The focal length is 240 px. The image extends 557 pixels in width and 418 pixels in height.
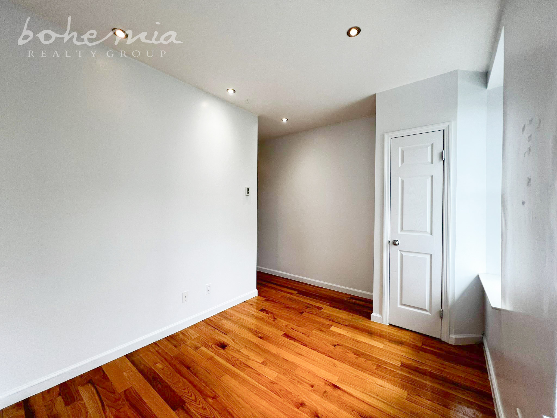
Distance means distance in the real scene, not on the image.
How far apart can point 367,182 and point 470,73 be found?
5.27ft

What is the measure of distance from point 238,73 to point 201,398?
9.13 ft

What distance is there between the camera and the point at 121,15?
5.49 ft

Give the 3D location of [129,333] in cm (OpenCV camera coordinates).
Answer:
(-135, 113, 215)

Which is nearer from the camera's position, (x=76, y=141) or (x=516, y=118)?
(x=516, y=118)

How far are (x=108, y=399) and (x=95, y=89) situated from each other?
7.63ft

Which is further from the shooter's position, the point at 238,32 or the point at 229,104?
the point at 229,104

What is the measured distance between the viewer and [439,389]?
171 centimetres

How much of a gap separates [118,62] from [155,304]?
2.25m

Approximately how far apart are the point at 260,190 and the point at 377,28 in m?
3.46

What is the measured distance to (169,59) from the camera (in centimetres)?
216

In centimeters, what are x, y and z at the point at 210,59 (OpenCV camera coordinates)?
(-62, -137, 215)

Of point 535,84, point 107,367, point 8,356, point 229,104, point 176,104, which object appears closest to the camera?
point 535,84

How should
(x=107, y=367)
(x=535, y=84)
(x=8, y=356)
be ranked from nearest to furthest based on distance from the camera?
(x=535, y=84) → (x=8, y=356) → (x=107, y=367)

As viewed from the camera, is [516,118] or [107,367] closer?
[516,118]

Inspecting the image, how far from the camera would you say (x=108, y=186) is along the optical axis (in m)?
2.01

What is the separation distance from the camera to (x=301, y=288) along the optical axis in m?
3.89

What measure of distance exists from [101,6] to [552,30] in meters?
2.38

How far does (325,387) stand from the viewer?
1.73 metres

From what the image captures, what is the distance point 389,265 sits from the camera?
8.64ft

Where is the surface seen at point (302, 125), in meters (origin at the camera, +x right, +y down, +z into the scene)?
(0.40, -1.38, 3.93)

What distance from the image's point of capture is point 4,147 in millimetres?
1546

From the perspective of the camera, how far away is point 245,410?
1.53 meters
